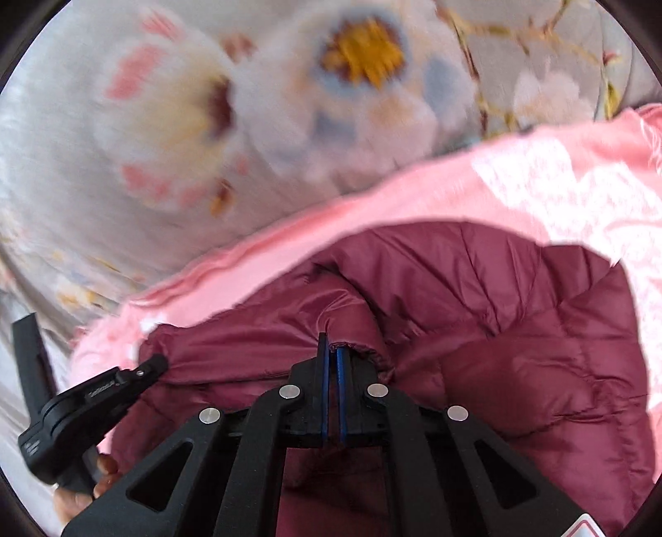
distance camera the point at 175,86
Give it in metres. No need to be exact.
From where the picture was taken, the point at 175,86 is about 0.13 m away.
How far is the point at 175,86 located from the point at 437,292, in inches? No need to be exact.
The distance separating the point at 175,86 and the point at 437,292 is roughly 9 in.
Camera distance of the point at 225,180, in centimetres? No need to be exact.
The z-distance from the camera to the point at 225,180 is 22 cm.
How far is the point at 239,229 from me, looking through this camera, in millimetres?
From the lens, the point at 239,229 is about 281 mm away.
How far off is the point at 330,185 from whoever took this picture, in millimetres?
Looking through the camera, the point at 330,185 is about 252 mm away.
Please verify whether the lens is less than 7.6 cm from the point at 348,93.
No.
